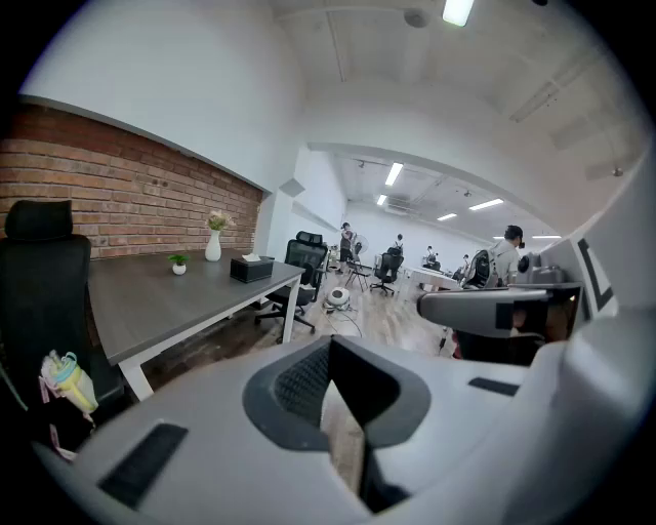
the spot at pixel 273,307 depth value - 6.2 feet
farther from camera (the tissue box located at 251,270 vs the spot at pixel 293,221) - The spot at pixel 293,221
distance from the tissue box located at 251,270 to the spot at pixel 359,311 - 6.8 feet
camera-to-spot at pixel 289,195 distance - 6.1 feet
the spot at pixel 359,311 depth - 8.0 feet
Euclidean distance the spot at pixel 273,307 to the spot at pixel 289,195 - 4.8 feet
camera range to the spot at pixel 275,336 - 4.6 feet
